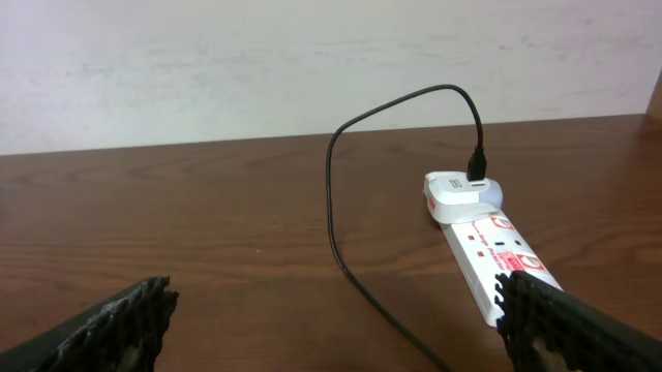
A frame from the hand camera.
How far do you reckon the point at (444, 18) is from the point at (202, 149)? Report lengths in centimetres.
46.8 centimeters
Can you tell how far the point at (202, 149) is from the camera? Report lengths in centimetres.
61.3 centimeters
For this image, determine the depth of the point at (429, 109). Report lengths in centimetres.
60.4 centimeters
